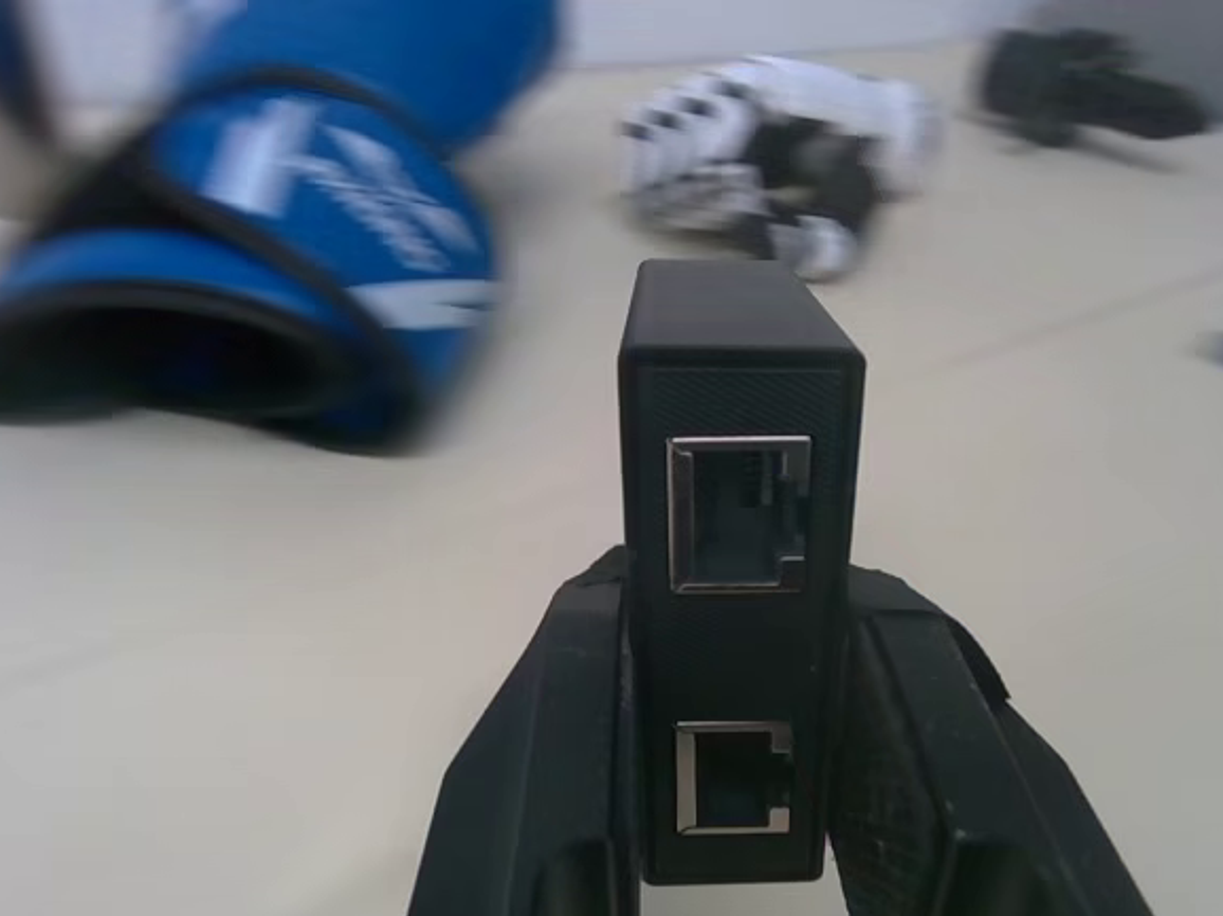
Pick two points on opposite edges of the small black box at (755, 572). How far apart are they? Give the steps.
True span ≈ 1.9 cm
Opposite edges: (631, 572), (845, 572)
Apparent span = 845 - 631 = 214 px
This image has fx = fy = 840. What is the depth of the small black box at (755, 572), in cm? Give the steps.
Depth = focal length × true span / apparent span = 840 × 1.9 / 214 = 7.5 cm
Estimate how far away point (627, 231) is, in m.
0.37
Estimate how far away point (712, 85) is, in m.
0.34
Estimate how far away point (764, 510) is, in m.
0.07
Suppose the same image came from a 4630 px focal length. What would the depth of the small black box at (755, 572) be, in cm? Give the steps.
Depth = focal length × true span / apparent span = 4630 × 1.9 / 214 = 41.1 cm
